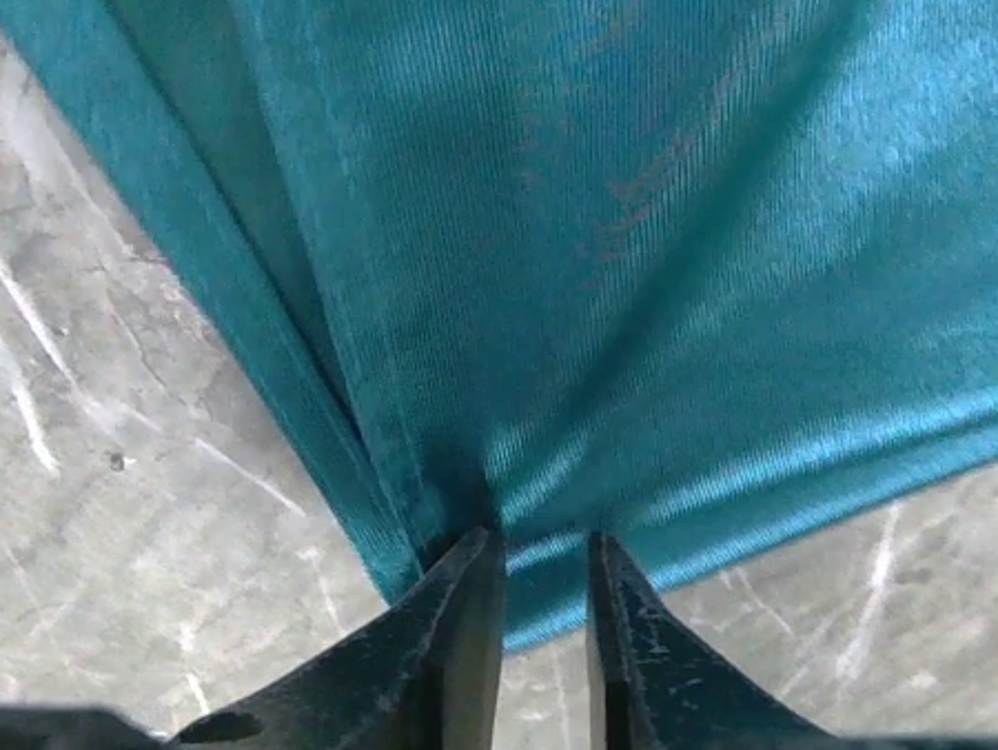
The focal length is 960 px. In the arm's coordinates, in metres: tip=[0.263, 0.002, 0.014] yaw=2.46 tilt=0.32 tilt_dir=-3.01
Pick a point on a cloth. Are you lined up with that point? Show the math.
Cloth: at (690, 209)
Going straight down, the gripper lands at: (536, 528)
Gap right in the image ~ 0.022 m
Gap up in the image ~ 0.051 m
Image right, in the arm's axes = (cos(yaw), sin(yaw)) = (cos(2.46), sin(2.46)) = (-0.777, 0.630)
Image up, in the arm's axes = (-sin(yaw), cos(yaw)) = (-0.630, -0.777)
Move = gap right * image right + gap up * image up = 0.022 * (-0.777, 0.630) + 0.051 * (-0.630, -0.777) = (-0.049, -0.026) m
Goal = tip + move = (0.263, 0.002) + (-0.049, -0.026) = (0.214, -0.024) m
Length of the move = sqrt((-0.049)**2 + (-0.026)**2) = 0.055 m
Lined up (within 0.02 m)? 0.055 >= 0.02, so no
